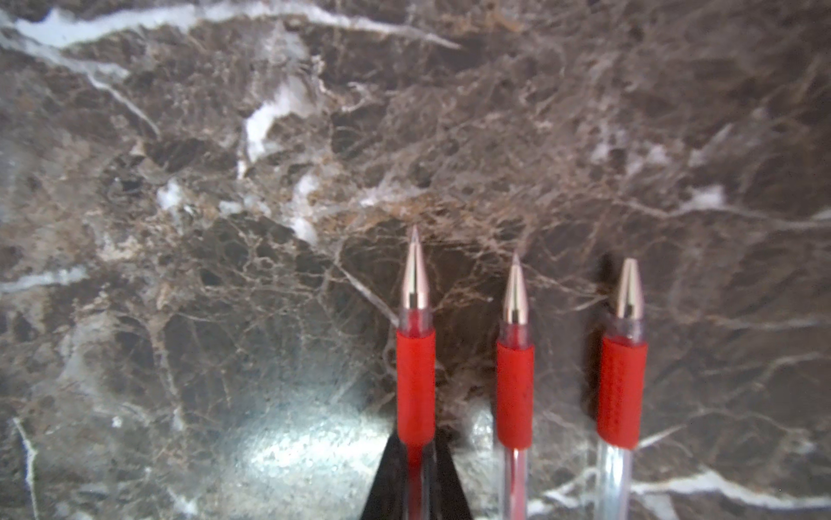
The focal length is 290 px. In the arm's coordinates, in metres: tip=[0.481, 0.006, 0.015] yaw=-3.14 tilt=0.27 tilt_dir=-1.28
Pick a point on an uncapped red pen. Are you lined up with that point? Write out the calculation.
Uncapped red pen: at (416, 382)
Where the gripper would land: (409, 427)
Gap right in the image ≈ 0.003 m
Gap up in the image ≈ 0.020 m
Image right, in the arm's axes = (cos(yaw), sin(yaw)) = (cos(-3.14), sin(-3.14)) = (-1.000, -0.002)
Image up, in the arm's axes = (-sin(yaw), cos(yaw)) = (0.002, -1.000)
Move = gap right × image right + gap up × image up = 0.003 × (-1.000, -0.002) + 0.020 × (0.002, -1.000) = (-0.003, -0.020) m
Goal = tip + move = (0.481, 0.006) + (-0.003, -0.020) = (0.478, -0.014) m
Distance to move = √((-0.003)² + (-0.020)²) = 0.02022 m
Lined up (within 0.02 m)? 0.02022 ≥ 0.02, so no
